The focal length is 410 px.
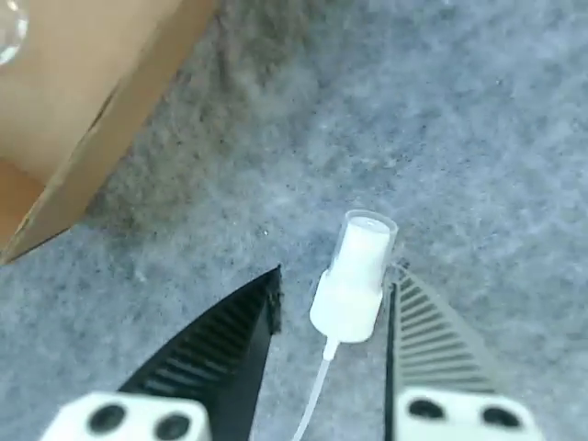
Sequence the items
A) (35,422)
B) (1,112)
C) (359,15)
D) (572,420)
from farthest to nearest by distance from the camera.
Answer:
1. (35,422)
2. (572,420)
3. (1,112)
4. (359,15)

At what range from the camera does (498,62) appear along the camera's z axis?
124 mm

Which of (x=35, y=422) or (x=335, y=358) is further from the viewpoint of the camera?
(x=35, y=422)

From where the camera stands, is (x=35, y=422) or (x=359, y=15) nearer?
(x=359, y=15)

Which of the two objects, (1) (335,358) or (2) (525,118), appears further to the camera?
(1) (335,358)

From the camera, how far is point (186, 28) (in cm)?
11.1

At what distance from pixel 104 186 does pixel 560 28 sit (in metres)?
0.15

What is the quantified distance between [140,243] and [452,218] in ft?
0.37

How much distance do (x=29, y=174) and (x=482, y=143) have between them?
0.16 metres

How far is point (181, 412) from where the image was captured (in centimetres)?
7.5

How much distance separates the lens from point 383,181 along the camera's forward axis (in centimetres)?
14.0

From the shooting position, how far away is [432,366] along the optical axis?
8.7 cm

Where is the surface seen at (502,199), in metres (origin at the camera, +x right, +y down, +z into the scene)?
(0.069, -0.007, 0.138)

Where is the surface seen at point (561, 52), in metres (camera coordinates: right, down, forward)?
(0.079, -0.049, 0.121)

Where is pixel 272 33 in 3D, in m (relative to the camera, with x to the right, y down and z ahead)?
(-0.006, -0.056, 0.126)

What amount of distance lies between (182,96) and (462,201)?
3.90 inches

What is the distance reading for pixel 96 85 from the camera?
0.14m

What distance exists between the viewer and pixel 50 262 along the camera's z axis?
0.16 m

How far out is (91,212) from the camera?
0.505 ft

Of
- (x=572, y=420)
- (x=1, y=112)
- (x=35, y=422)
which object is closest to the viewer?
(x=1, y=112)

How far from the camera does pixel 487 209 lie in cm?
14.0

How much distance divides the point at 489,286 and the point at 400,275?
48 millimetres
